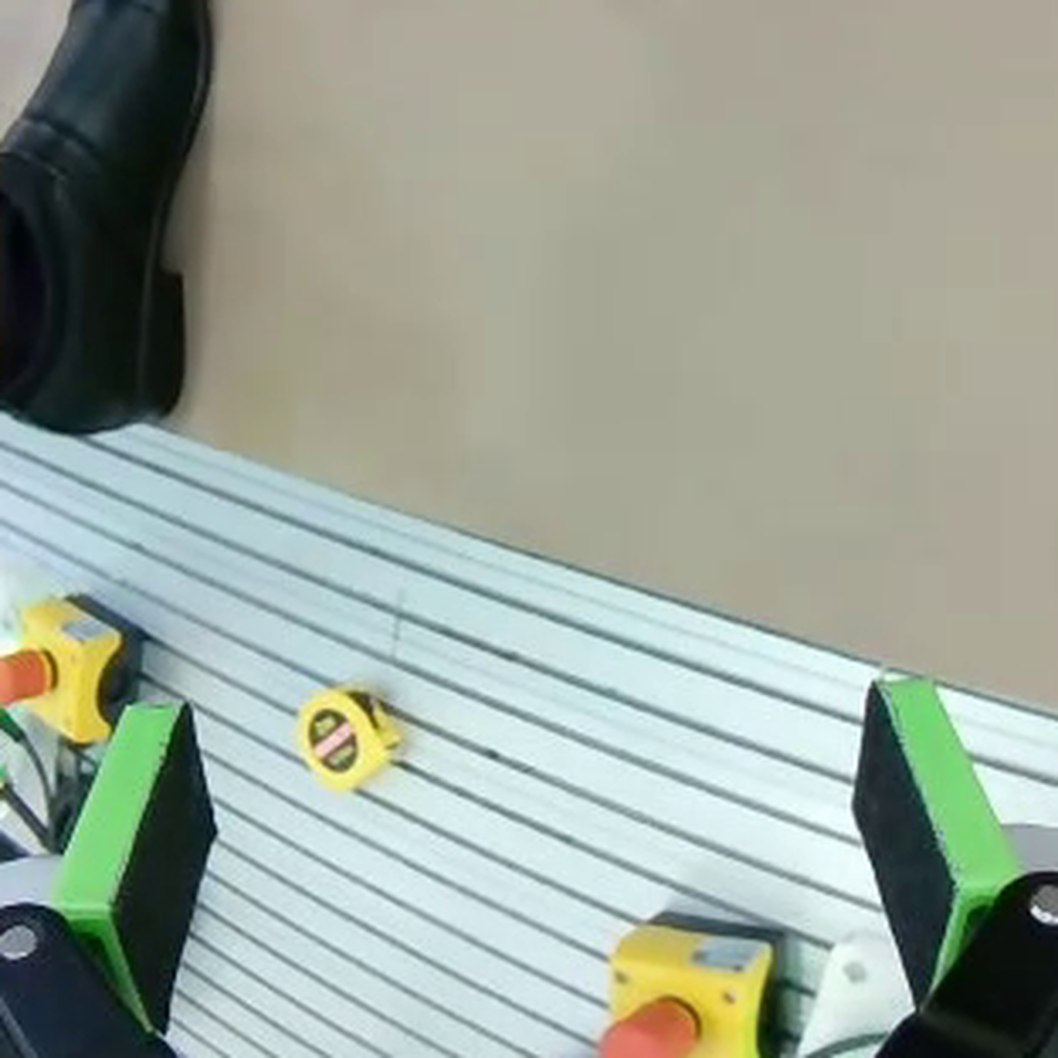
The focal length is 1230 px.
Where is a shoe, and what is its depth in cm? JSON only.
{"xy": [86, 340], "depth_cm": 53.4}
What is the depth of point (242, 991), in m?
0.792
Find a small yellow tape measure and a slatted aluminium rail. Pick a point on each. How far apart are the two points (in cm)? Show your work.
Small yellow tape measure: pixel (344, 730), depth ≈ 69.9 cm
Slatted aluminium rail: pixel (629, 757), depth ≈ 61.7 cm
Difference in the image plane ≈ 16.0 cm
Depth difference = 69.9 - 61.7 = 8.2 cm
Straight-line distance = √(difference in the image plane² + depth difference²) = √(16.0² + 8.2²) = 18.0 cm
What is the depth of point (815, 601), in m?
0.420
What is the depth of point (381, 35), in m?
0.518
